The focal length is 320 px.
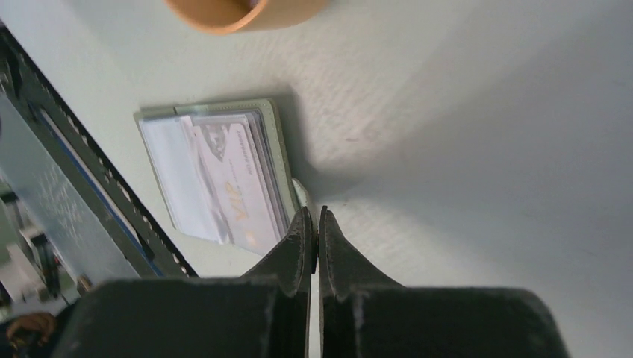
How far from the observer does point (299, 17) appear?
0.123 metres

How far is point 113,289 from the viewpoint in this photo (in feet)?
0.106

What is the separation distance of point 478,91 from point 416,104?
22mm

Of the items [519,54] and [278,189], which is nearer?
[519,54]

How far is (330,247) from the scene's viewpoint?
0.097m

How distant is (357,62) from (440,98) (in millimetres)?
37

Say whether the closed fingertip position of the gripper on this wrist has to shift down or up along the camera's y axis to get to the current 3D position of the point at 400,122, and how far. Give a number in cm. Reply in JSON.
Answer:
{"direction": "up", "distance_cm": 4.0}

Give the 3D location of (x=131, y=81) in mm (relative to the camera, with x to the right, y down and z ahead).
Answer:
(-144, -75, 244)

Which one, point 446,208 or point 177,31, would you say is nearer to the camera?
point 446,208

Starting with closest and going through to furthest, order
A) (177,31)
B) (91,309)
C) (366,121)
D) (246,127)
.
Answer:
(91,309), (366,121), (246,127), (177,31)

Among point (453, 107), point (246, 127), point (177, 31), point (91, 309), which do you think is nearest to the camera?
point (91, 309)

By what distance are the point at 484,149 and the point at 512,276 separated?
0.180 ft

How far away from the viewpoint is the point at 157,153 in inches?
9.51

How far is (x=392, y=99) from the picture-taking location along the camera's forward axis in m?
0.130

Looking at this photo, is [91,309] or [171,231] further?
[171,231]

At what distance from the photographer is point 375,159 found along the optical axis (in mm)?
146

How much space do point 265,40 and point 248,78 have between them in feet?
0.078

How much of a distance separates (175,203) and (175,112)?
2.99 inches

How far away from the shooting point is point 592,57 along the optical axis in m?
0.091

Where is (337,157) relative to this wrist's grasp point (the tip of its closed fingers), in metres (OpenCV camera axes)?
(0.010, -0.027, 0.008)

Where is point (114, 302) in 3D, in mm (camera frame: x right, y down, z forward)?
(-20, 12, 31)

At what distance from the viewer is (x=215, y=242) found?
265 millimetres

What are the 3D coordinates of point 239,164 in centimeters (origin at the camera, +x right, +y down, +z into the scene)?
(-4.5, -0.8, 18.2)

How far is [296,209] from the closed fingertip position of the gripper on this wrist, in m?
0.031

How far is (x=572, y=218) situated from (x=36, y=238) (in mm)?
922

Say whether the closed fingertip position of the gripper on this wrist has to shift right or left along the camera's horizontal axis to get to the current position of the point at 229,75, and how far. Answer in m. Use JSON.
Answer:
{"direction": "left", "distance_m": 0.048}

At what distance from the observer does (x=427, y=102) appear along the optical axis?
0.122m
